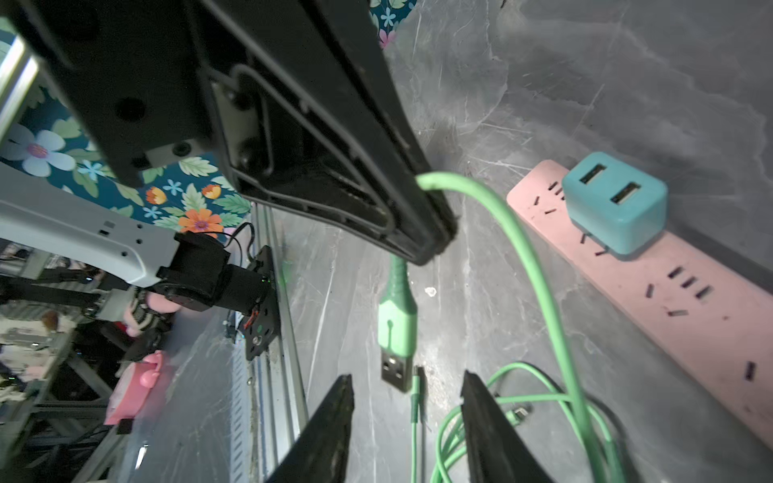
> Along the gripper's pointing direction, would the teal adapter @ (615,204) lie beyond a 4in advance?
No.
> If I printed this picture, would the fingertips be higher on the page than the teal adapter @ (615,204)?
No.
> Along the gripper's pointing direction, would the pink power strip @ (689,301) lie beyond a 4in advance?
No.
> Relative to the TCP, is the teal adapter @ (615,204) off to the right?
Yes.
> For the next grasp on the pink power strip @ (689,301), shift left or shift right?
right
